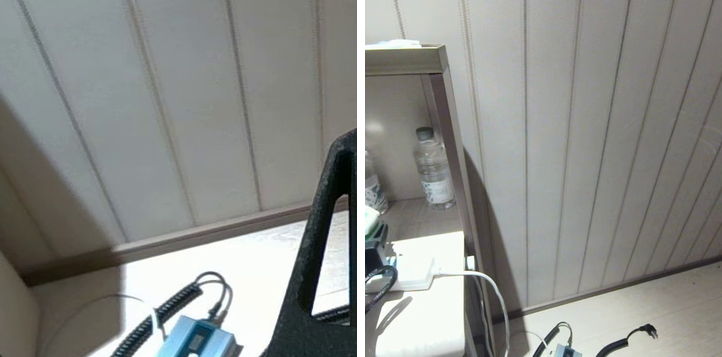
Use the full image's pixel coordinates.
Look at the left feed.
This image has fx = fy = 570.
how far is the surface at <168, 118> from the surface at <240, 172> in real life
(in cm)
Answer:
15.8
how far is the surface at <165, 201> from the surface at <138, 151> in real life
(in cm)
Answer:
11.6
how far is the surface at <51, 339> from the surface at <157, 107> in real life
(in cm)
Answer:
41.3
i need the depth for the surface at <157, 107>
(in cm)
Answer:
81.4
